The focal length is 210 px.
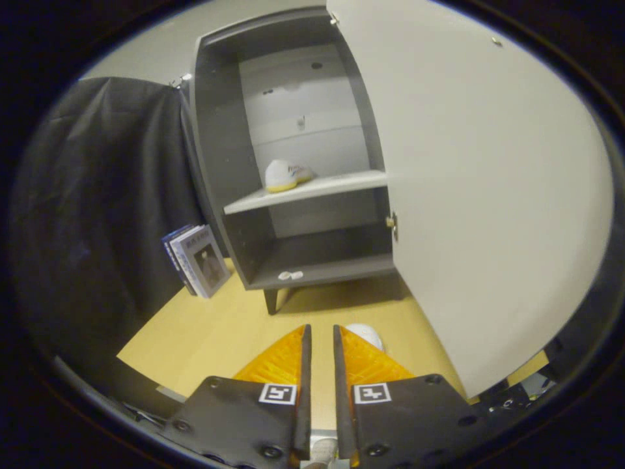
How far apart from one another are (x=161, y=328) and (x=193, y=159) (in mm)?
745

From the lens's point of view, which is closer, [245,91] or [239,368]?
[239,368]

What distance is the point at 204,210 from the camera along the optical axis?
81.0cm

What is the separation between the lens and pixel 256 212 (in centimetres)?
55.8

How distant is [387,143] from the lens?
0.996 feet

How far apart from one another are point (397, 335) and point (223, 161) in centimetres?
55.3

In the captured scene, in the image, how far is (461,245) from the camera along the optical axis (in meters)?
0.166

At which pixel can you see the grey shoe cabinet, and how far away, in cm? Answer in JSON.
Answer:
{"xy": [217, 130], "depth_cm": 40.0}

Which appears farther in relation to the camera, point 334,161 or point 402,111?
point 334,161

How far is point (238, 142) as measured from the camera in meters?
0.507

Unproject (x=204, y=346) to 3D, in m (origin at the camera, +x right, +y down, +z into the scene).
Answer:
(-0.270, 0.306, 0.404)

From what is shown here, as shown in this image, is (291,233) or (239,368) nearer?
(239,368)

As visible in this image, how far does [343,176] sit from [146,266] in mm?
881

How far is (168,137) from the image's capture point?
708 millimetres

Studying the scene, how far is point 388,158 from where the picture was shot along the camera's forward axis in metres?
0.323

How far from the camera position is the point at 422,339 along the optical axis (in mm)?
312

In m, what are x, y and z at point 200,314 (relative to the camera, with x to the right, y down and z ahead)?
(-0.339, 0.269, 0.534)

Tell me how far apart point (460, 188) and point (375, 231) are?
418 mm

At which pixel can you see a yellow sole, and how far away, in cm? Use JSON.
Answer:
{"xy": [281, 189], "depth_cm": 41.9}
